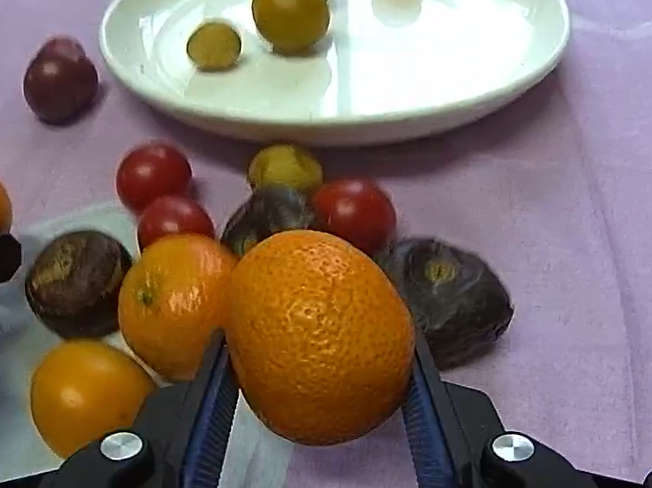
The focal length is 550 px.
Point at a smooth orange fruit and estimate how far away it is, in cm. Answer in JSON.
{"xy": [318, 328], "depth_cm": 9.2}
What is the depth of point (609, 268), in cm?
17.9
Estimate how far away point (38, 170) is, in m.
0.242
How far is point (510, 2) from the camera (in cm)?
30.1
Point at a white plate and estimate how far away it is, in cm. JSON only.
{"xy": [427, 59], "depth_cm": 27.4}
